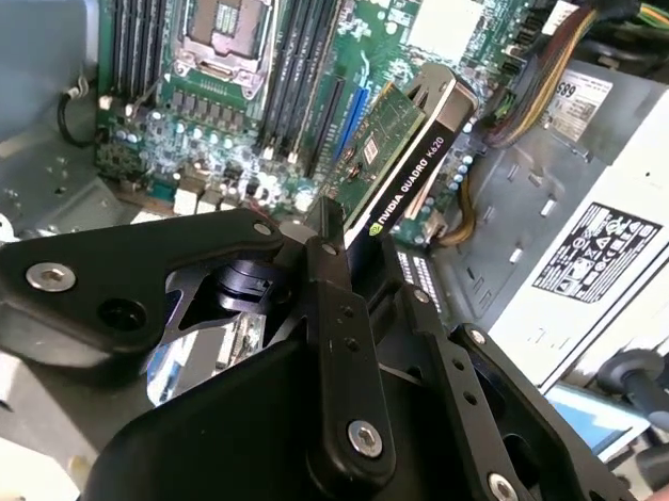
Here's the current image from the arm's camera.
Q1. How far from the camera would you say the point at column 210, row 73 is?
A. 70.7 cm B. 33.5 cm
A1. B

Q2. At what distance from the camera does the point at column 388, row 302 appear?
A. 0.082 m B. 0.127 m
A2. B

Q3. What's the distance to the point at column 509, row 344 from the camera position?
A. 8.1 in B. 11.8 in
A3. B

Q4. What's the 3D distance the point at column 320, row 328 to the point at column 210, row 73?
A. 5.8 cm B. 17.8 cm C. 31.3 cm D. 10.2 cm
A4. C

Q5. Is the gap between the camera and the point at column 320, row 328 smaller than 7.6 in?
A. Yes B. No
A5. A

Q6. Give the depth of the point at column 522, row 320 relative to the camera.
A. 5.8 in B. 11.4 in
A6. B

